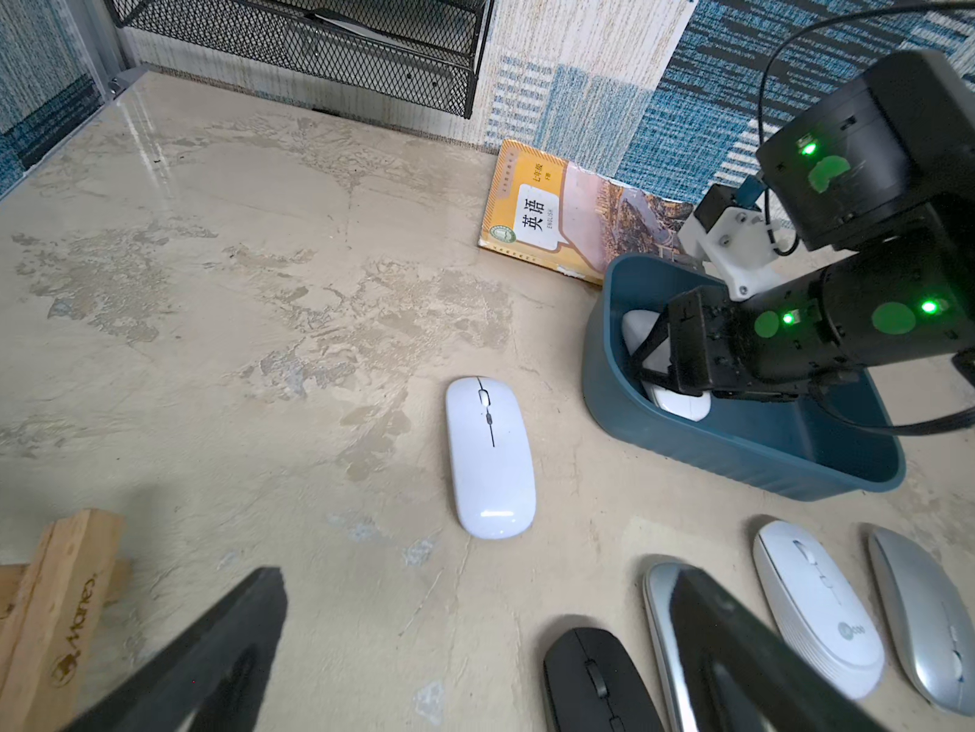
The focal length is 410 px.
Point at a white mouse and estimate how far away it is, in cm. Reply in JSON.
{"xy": [484, 418], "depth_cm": 28.4}
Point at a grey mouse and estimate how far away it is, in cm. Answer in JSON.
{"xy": [935, 638], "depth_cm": 29.0}
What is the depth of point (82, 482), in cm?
23.0
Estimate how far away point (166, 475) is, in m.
0.24
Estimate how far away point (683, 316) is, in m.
0.28
